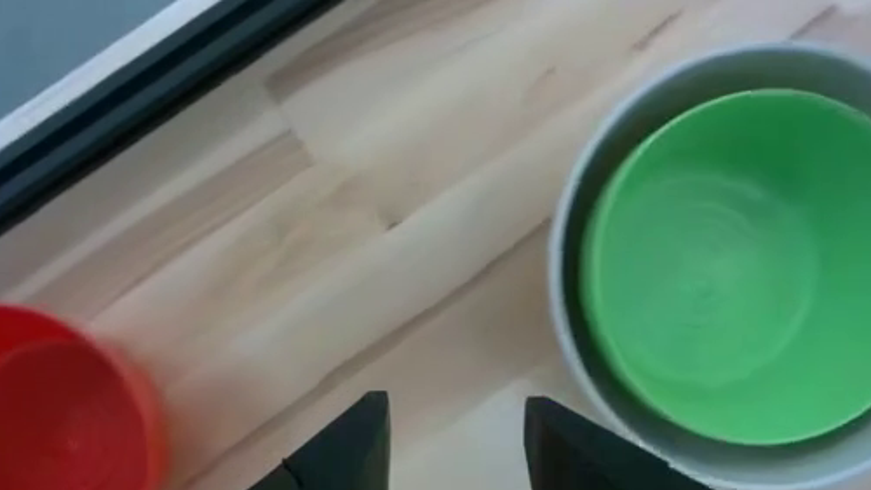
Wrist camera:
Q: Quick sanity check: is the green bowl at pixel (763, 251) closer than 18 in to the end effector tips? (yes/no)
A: Yes
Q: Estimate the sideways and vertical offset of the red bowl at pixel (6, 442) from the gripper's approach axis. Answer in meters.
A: Left 0.187 m, down 0.079 m
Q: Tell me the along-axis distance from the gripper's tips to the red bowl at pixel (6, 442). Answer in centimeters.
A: 11.5 cm
